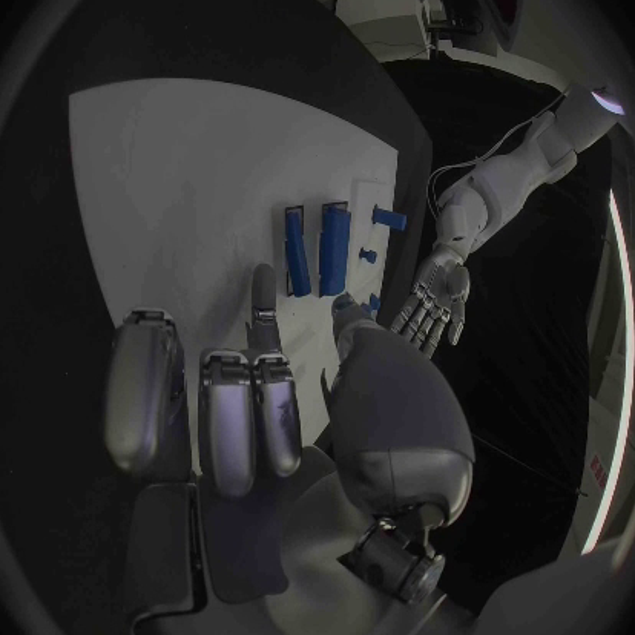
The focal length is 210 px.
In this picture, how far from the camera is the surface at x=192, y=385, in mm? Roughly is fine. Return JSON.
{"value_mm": 123}

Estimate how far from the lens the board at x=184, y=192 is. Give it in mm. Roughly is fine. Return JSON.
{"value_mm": 90}

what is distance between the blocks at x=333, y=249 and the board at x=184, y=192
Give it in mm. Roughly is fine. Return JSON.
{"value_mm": 118}

